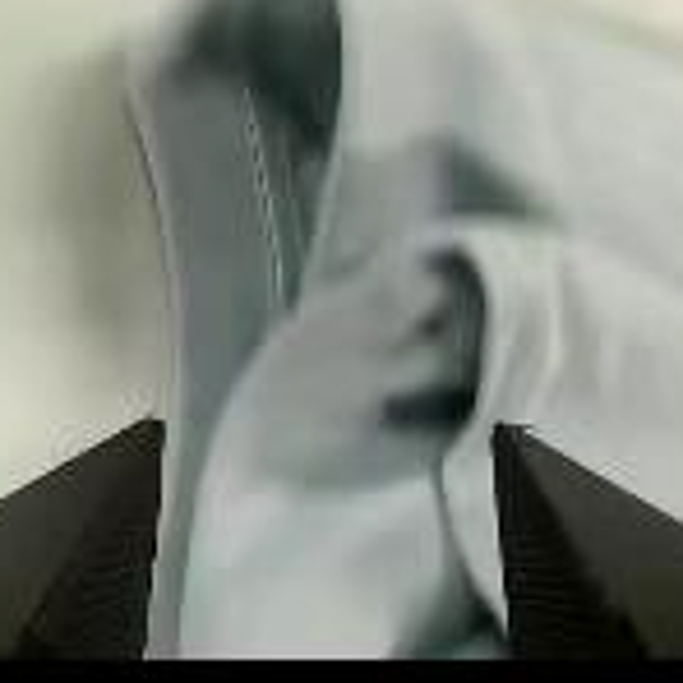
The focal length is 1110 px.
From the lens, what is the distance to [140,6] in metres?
0.204

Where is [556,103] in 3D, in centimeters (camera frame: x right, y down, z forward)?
(5.2, -5.8, 26.9)

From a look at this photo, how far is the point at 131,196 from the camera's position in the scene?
206 millimetres

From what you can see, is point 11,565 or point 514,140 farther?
point 514,140

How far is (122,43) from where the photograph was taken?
20.2 centimetres

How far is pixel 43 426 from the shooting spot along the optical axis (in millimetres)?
199

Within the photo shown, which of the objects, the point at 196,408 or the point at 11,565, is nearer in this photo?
the point at 11,565

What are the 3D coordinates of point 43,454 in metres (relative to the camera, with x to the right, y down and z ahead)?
(-0.053, 0.020, 0.200)

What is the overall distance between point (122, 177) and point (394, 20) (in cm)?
7.1

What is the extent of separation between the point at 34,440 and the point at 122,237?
0.131 feet

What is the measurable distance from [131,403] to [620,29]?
6.38 inches

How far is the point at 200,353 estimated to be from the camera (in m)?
0.216

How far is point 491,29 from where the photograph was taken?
0.253m

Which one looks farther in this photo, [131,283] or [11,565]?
[131,283]

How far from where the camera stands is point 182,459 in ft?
0.694

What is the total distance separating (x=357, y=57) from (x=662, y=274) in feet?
0.373

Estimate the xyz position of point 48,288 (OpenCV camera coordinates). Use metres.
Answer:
(-0.052, -0.009, 0.197)

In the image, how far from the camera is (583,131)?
0.903 ft

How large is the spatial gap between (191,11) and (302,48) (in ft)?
0.077

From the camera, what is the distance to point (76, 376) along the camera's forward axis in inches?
7.95

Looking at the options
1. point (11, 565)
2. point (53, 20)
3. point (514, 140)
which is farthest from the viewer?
point (514, 140)

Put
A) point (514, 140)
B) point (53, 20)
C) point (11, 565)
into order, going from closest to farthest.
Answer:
point (11, 565) < point (53, 20) < point (514, 140)

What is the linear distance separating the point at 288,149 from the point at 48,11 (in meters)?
0.054
